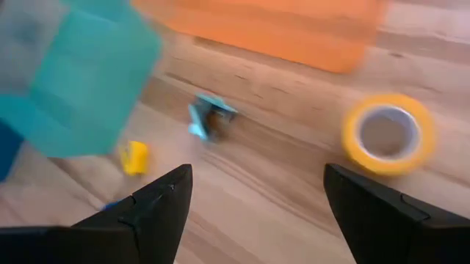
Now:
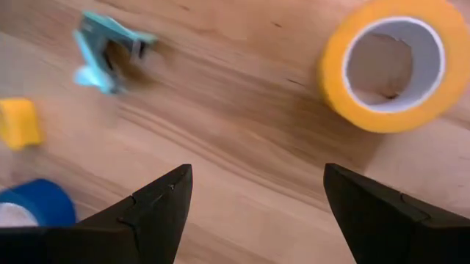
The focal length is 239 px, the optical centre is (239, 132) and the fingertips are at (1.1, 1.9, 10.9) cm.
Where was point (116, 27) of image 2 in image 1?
[216, 102]
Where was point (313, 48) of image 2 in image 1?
[338, 123]
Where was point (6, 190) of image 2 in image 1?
[104, 205]
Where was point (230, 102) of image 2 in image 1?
[281, 154]
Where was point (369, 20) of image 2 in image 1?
[372, 107]
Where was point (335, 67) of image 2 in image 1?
[351, 131]
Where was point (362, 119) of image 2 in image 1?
[371, 163]
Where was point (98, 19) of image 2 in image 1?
[205, 98]
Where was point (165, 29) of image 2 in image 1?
[244, 107]
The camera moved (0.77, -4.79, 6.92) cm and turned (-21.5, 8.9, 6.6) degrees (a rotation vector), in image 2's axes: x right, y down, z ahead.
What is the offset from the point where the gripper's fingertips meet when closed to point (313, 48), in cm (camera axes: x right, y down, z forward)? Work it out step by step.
In image 1: (338, 123)
Lens distortion: small
With the camera's turn undone = (338, 123) rotated by (21.5, -8.9, -6.6) degrees = (297, 20)
Parallax in y = 20 - 48 = -28 px
Pixels from centre = 20 - 132 = -112 px
Depth = (focal length * move down - pixels from centre * move ahead) / parallax = (239 * (-4.79) - (-112) * 6.92) / (-28) = (-1144.81 - (-775.04)) / (-28) = -369.77 / (-28) = 13.2 cm
Right of the camera = (x - centre x) * depth / focal length = (313 - 239) * 13.2 / 239 = 4.1 cm
Down from the camera = (y - centre y) * depth / focal length = (48 - 132) * 13.2 / 239 = -4.6 cm
Offset = (right, down, depth) - fingertips = (4.1, -4.6, 13.2) - (1.1, 1.9, 10.9) = (3.0, -6.5, 2.3) cm
Between the fingers? no
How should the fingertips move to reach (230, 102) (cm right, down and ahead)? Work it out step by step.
In image 1: (281, 154)
Lens distortion: small
With the camera's turn undone = (281, 154) rotated by (21.5, -8.9, -6.6) degrees = (241, 60)
Parallax in y = 60 - 102 = -42 px
Pixels from centre = 60 - 132 = -72 px
Depth = (focal length * move down - pixels from centre * move ahead) / parallax = (239 * (-4.79) - (-72) * 6.92) / (-42) = (-1144.81 - (-498.24)) / (-42) = -646.57 / (-42) = 15.4 cm
Right of the camera = (x - centre x) * depth / focal length = (230 - 239) * 15.4 / 239 = -0.6 cm
Down from the camera = (y - centre y) * depth / focal length = (102 - 132) * 15.4 / 239 = -1.9 cm
Offset = (right, down, depth) - fingertips = (-0.6, -1.9, 15.4) - (1.1, 1.9, 10.9) = (-1.7, -3.8, 4.5) cm
Between the fingers? no
